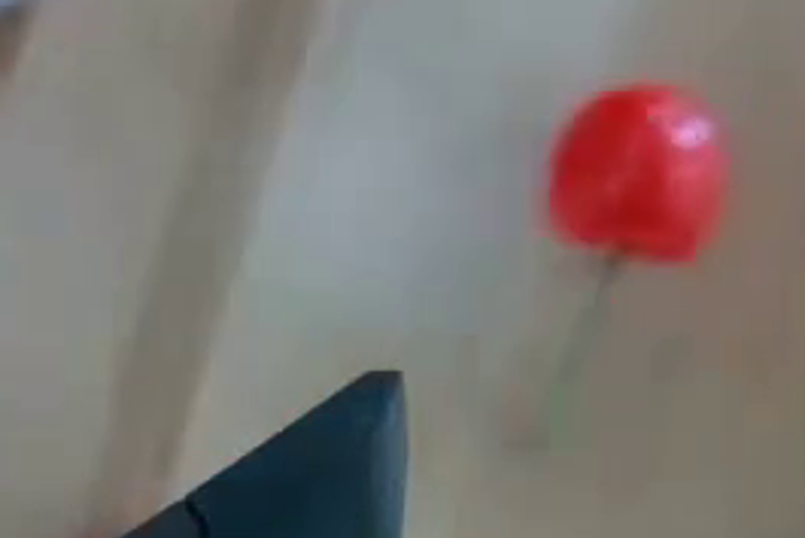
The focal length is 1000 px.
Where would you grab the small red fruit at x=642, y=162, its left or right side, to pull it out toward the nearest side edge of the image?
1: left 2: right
2: right
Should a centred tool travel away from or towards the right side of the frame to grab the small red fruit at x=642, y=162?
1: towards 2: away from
1: towards
